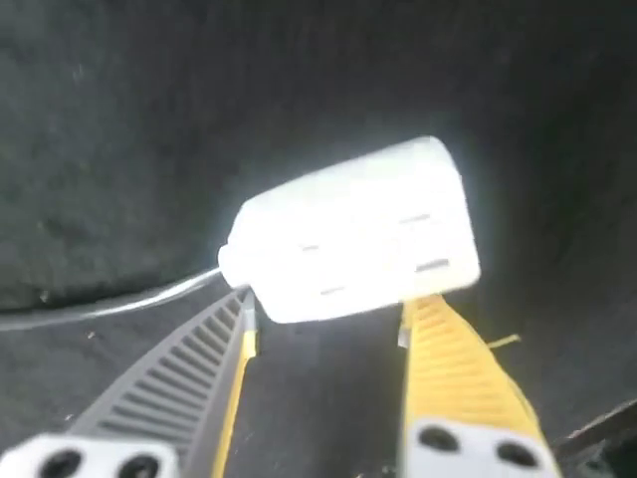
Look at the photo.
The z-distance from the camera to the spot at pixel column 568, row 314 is 0.141 metres.
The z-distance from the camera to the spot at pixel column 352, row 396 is 0.156 metres.
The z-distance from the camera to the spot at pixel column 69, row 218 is 0.119 metres.
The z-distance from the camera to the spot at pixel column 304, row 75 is 0.103 metres.
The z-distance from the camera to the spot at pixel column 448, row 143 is 0.112 metres.
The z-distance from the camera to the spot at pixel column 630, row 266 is 0.133 metres.
